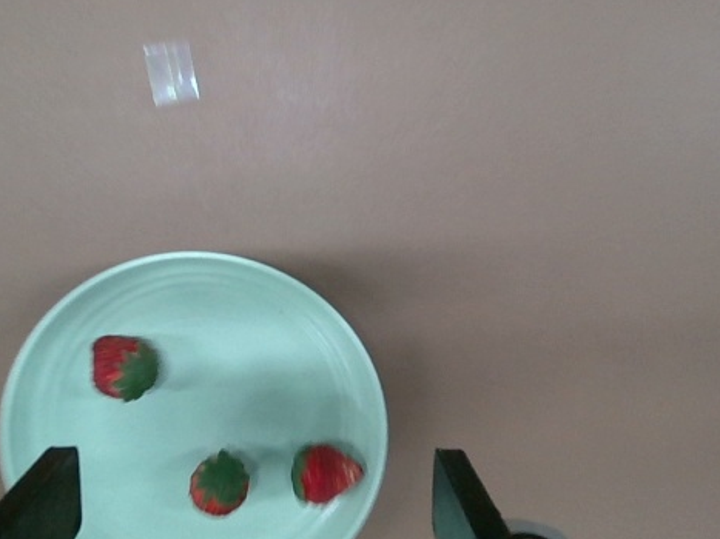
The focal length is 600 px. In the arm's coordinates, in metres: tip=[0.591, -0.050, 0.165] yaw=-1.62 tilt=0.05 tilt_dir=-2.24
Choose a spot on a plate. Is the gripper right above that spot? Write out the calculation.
Plate: at (245, 330)
Where the gripper would land: (264, 316)
Gap right in the picture ≈ -0.010 m
Gap up in the picture ≈ -0.007 m
Picture right, in the arm's axes = (cos(yaw), sin(yaw)) = (cos(-1.62), sin(-1.62)) = (-0.049, -0.999)
Picture up, in the arm's axes = (-sin(yaw), cos(yaw)) = (0.999, -0.049)
Move = gap right · picture right + gap up · picture up = -0.010 · (-0.049, -0.999) + (-0.007) · (0.999, -0.049) = (-0.007, 0.010) m
New position = tip + move = (0.591, -0.050) + (-0.007, 0.010) = (0.584, -0.040) m
Length of the move = √((-0.007)² + 0.010²) = 0.012 m
Lined up (within 0.02 m)? 0.012 < 0.02, so yes
